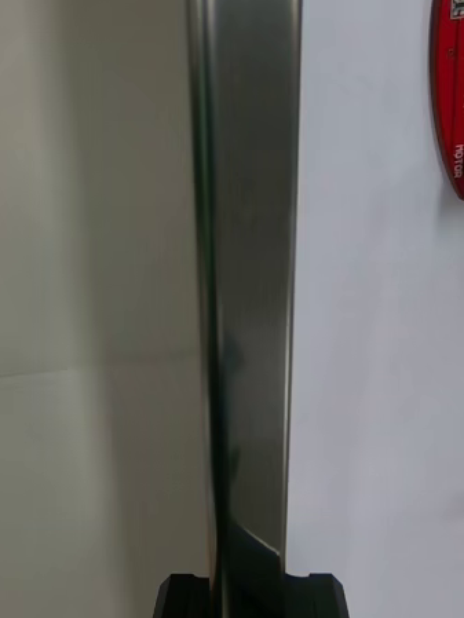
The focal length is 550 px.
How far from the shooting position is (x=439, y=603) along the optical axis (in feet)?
0.661

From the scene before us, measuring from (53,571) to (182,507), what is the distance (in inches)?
1.56

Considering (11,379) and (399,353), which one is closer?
(11,379)

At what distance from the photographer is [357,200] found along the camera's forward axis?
0.126 meters

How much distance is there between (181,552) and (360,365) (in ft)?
0.248

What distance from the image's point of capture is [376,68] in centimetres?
11.5

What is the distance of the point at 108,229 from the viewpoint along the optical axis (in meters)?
0.116

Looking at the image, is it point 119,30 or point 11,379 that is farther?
point 11,379

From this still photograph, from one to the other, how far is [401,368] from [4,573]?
12.1 cm

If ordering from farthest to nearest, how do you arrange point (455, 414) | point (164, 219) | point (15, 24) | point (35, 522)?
point (455, 414) > point (35, 522) > point (164, 219) > point (15, 24)

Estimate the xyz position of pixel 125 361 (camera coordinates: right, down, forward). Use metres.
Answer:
(-0.025, 0.012, 0.128)

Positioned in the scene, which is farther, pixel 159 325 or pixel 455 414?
pixel 455 414

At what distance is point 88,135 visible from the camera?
10.7 centimetres

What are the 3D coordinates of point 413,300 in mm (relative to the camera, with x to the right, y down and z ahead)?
(48, -2, 142)

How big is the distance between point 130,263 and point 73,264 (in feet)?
0.039

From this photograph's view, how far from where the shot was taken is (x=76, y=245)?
4.55 inches

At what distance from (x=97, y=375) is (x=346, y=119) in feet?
0.264

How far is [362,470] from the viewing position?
16.2cm

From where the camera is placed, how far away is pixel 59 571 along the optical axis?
149 mm

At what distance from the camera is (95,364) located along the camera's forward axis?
12.7 cm

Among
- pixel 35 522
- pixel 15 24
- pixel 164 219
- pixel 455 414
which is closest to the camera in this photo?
pixel 15 24

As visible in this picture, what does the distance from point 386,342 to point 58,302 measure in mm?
84

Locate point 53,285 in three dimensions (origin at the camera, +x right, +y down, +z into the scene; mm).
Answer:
(-38, -5, 118)
